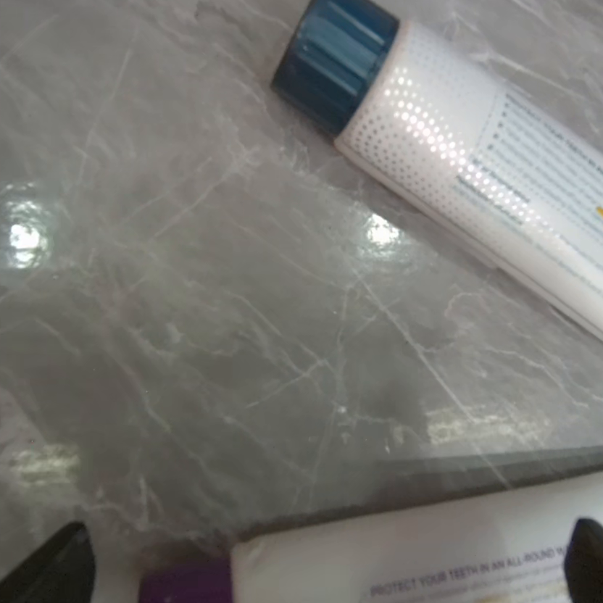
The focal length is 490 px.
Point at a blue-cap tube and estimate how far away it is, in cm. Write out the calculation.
Location: (520, 205)
Opposite edges: (500, 269), (588, 145)
Apparent span = √((588 − 500)² + (269 − 145)²) = 152 px
Real span ≈ 3.4 cm
Depth = focal length × real span / apparent span = 490 × 3.4 / 152 = 11.0 cm
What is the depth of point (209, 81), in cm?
12.1
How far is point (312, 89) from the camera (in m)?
0.101
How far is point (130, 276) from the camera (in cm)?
11.7
